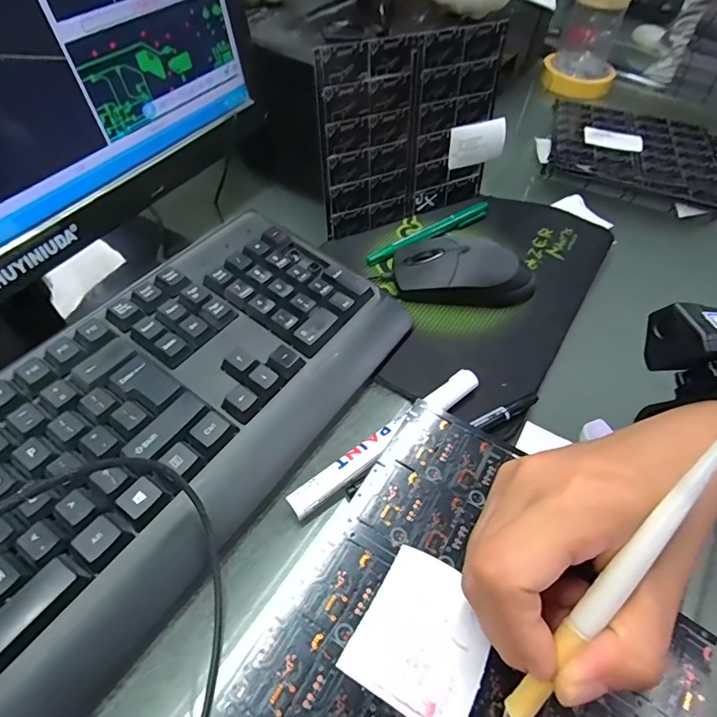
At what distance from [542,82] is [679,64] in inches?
7.44

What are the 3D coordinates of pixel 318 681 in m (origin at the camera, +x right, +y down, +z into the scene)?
(-0.015, 0.126, 0.181)

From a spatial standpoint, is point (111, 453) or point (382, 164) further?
point (382, 164)

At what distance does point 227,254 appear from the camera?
329mm

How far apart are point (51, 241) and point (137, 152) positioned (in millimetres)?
80

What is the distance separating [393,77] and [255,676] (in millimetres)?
372

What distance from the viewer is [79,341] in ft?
0.899

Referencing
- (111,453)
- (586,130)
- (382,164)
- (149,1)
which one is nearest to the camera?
(111,453)

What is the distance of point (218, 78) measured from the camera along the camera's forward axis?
0.339 meters

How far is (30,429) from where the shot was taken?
24.2cm

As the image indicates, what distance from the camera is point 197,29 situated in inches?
12.23

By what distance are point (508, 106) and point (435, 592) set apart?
0.671 m

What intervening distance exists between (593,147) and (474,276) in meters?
0.253

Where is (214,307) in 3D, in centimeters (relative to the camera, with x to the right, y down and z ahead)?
(-9.4, -3.3, 30.2)

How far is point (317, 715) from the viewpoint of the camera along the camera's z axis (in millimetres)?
174

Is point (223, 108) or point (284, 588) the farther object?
point (223, 108)

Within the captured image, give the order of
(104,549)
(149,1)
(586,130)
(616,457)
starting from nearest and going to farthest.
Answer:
1. (616,457)
2. (104,549)
3. (149,1)
4. (586,130)

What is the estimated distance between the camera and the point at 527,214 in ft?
1.421

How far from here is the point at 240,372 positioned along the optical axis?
0.280m

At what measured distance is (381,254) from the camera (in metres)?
0.386

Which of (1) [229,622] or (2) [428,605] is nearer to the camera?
(2) [428,605]

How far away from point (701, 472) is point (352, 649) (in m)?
0.145

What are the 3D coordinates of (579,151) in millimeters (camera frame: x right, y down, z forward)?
(223, -208, 468)
